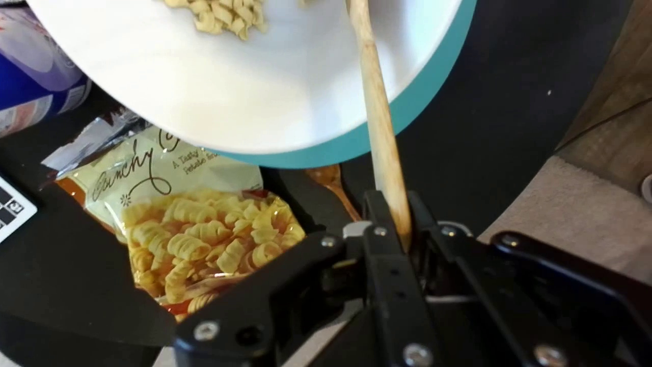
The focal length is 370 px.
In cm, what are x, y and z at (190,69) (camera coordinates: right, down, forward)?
(-11.3, -9.4, 30.6)

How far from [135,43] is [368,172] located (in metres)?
0.28

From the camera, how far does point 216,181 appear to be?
421 millimetres

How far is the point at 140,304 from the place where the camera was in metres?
0.55

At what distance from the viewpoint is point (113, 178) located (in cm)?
39.4

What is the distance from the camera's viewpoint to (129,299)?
0.55m

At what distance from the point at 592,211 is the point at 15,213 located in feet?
5.41

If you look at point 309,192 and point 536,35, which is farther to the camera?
point 309,192

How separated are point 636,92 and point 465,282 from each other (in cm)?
144.1

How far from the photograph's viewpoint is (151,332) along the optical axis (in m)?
0.58

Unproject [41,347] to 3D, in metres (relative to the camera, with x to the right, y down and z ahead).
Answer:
(-0.759, 0.433, 0.991)

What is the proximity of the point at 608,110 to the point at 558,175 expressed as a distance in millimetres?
259

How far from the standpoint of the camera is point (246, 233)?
45.7 centimetres

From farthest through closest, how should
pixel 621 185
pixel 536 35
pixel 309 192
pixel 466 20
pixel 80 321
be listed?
1. pixel 621 185
2. pixel 80 321
3. pixel 309 192
4. pixel 536 35
5. pixel 466 20

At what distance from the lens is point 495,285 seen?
3.68 inches

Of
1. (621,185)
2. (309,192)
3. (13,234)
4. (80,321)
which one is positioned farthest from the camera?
(621,185)

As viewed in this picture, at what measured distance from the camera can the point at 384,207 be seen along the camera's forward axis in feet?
0.48

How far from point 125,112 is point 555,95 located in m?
0.47

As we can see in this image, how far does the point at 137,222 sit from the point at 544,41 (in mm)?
464

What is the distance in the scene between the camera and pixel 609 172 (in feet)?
4.24

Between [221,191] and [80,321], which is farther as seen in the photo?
[80,321]

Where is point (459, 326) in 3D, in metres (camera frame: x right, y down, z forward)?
(0.032, 0.034, 0.090)

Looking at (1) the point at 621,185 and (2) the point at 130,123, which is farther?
(1) the point at 621,185
